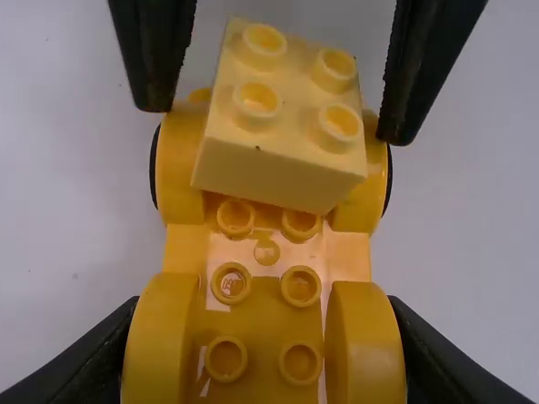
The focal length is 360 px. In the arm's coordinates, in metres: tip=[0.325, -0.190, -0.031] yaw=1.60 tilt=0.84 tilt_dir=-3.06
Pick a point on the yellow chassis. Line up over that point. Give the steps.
Yellow chassis: at (266, 251)
Going straight down, the gripper lands at: (259, 318)
Error right in the picture ≈ 0.003 m
Error up in the picture ≈ 0.015 m
Picture right, in the arm's axes = (cos(yaw), sin(yaw)) = (cos(1.60), sin(1.60)) = (-0.029, 1.000)
Picture up, in the arm's axes = (-sin(yaw), cos(yaw)) = (-1.000, -0.029)
Move = error right * picture right + error up * picture up = 0.003 * (-0.029, 1.000) + 0.015 * (-1.000, -0.029) = (-0.015, 0.003) m
Goal = tip + move = (0.325, -0.190) + (-0.015, 0.003) = (0.310, -0.187) m
Distance to move = sqrt((-0.015)^2 + 0.003^2) = 0.015 m
Already lined up (within 0.02 m)? 0.015 < 0.02, so yes
